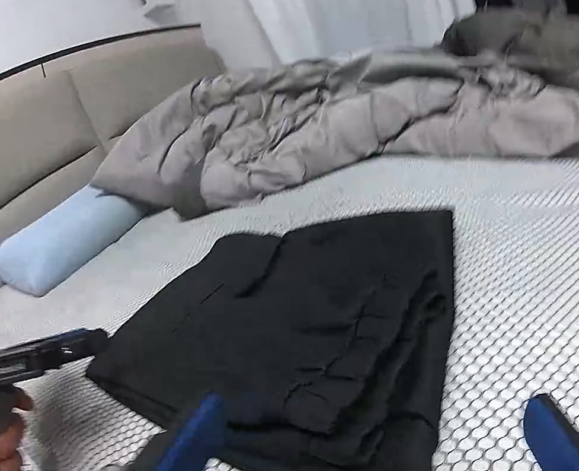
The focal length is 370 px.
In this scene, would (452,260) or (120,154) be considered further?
(120,154)

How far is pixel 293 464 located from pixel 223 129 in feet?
3.062

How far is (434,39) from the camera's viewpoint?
2173 millimetres

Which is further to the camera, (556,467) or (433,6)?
(433,6)

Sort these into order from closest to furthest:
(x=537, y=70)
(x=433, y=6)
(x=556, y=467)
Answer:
(x=556, y=467) < (x=537, y=70) < (x=433, y=6)

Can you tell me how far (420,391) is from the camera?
0.678ft

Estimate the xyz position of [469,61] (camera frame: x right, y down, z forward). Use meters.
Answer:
(0.374, -0.413, 0.684)

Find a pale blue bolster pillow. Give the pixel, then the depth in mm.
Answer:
(59, 248), 839 mm

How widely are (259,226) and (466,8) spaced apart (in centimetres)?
241.0

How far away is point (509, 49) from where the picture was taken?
0.646 metres

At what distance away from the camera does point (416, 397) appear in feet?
0.667

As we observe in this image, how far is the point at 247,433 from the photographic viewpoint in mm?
214

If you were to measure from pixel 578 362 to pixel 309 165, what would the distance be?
0.652m

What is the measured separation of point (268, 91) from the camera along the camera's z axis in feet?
3.361

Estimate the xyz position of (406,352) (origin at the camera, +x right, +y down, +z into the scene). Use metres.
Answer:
(0.078, 0.079, 0.226)

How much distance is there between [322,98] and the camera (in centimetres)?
97.0

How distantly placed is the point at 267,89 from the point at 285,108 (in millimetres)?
102

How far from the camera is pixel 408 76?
29.92 inches
